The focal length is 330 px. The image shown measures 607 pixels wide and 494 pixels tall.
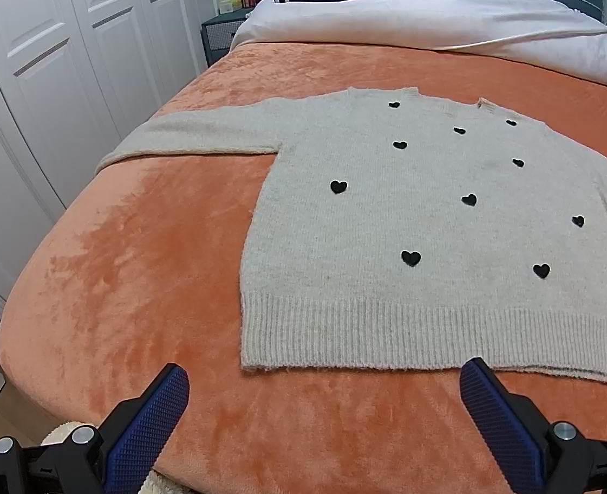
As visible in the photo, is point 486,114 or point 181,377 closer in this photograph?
point 181,377

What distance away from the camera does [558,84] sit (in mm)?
698

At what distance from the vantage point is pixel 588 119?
0.556 m

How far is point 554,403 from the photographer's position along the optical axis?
199 millimetres

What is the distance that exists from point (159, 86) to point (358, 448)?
1.639 m

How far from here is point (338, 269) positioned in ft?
1.007

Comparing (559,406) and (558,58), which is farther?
(558,58)

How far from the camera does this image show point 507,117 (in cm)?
49.7

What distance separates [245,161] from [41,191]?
86.2 centimetres

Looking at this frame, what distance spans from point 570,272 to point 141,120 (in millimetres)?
1556

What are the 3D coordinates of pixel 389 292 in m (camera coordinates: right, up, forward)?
(0.075, -0.039, 0.285)

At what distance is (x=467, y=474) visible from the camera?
18.2 cm

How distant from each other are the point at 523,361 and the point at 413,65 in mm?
734

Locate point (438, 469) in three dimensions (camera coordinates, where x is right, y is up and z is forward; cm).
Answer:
(9.8, -16.2, 18.9)

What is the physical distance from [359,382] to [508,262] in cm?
19.5

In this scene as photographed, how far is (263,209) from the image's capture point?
0.362 m

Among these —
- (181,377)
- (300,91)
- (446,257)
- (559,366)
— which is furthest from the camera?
(300,91)

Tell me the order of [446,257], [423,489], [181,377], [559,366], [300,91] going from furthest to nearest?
[300,91]
[446,257]
[559,366]
[423,489]
[181,377]

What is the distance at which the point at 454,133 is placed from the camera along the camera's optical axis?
0.458 metres

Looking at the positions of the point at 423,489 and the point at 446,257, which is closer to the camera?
the point at 423,489

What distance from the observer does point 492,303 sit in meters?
0.265

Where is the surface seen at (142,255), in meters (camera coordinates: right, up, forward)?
(-0.184, -0.007, 0.349)

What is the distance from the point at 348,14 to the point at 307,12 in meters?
0.127
